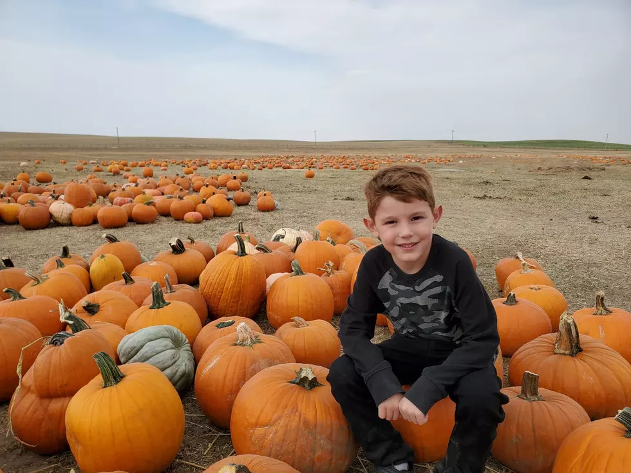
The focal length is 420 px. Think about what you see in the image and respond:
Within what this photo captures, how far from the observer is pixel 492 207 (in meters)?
9.65

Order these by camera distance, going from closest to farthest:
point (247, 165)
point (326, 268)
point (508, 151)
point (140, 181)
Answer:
point (326, 268) → point (140, 181) → point (247, 165) → point (508, 151)

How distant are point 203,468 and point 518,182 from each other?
1463cm

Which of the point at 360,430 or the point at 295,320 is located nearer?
the point at 360,430

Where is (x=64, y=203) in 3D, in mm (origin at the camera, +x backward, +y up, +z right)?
(-7984, 619, -4737)

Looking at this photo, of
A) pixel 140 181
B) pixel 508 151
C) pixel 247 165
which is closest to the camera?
pixel 140 181

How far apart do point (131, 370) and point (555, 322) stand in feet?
11.2

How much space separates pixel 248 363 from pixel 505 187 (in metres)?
12.6

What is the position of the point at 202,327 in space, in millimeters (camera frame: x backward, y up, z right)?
(-3539, -764, -944)

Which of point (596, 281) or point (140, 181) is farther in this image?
point (140, 181)

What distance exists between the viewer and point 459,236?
6852 millimetres

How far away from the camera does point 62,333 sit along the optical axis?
2.54m

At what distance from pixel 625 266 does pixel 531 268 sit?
1764mm

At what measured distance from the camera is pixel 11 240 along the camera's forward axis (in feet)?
22.5

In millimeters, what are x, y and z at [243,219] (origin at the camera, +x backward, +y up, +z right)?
(-8555, 351, -1462)

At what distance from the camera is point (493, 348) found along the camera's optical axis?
2.03 m

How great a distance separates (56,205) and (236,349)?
690 cm

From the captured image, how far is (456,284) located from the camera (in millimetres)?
2129

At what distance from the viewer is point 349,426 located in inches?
86.8

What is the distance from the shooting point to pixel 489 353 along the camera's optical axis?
6.57ft

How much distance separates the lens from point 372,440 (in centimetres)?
215

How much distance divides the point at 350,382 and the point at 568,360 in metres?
1.44

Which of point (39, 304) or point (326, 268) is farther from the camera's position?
point (326, 268)
